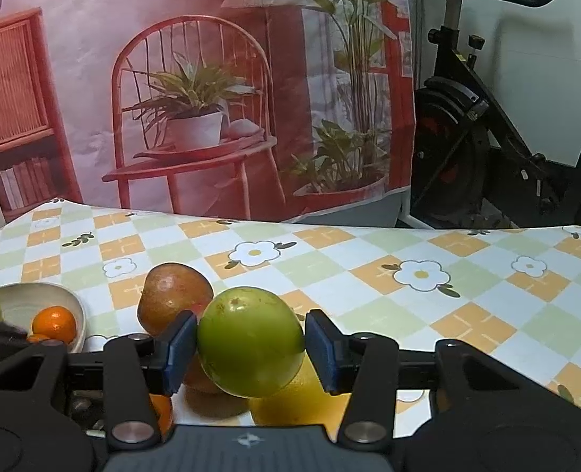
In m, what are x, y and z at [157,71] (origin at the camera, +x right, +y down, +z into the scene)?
(-0.304, -0.384, 0.827)

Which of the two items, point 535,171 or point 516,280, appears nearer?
point 516,280

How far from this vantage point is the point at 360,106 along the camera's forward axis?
1.123 metres

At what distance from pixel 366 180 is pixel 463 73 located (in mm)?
474

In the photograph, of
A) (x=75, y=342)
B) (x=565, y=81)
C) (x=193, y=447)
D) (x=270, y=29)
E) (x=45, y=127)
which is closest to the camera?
(x=193, y=447)

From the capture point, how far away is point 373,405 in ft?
0.221

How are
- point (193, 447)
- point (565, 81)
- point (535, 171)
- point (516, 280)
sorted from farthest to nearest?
point (565, 81)
point (535, 171)
point (516, 280)
point (193, 447)

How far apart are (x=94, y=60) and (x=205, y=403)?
806 millimetres

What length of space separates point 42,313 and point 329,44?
990 mm

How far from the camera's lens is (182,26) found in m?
0.811

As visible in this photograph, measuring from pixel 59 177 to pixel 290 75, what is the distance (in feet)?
2.105

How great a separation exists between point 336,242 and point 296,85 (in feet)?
2.295

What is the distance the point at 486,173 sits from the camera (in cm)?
115.7

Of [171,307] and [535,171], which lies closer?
[171,307]

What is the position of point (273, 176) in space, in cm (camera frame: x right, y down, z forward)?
(-4.6, -16.2, 108.1)

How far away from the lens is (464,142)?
1.164 m

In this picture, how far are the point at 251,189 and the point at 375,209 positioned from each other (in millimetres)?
456

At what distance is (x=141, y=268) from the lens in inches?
16.49

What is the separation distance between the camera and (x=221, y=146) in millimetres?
978

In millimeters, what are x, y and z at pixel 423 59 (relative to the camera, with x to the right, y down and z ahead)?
(474, -599, 1221)

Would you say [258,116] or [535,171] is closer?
[535,171]

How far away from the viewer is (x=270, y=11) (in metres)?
0.893

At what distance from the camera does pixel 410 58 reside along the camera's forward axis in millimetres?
1130
